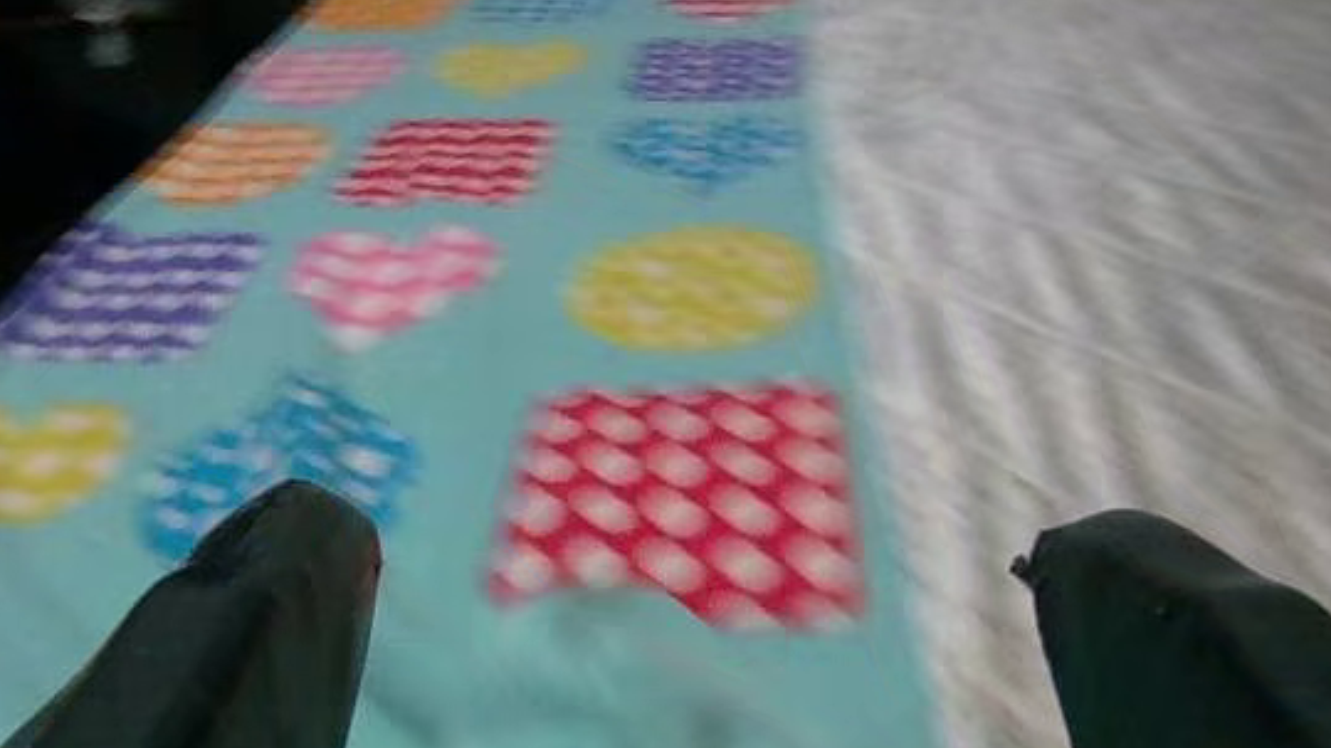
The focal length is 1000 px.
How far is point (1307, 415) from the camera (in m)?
0.429
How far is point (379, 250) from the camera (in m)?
0.608
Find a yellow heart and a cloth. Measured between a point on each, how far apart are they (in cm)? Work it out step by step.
Yellow heart: pixel (492, 70), depth ≈ 83.3 cm
Cloth: pixel (371, 287), depth ≈ 57.1 cm
Difference across the image ≈ 23.9 cm
Depth difference = 83.3 - 57.1 = 26.2 cm
Straight-line distance = sqrt(difference across the image^2 + depth difference^2) = sqrt(23.9^2 + 26.2^2) = 35.5 cm
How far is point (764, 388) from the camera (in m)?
0.469
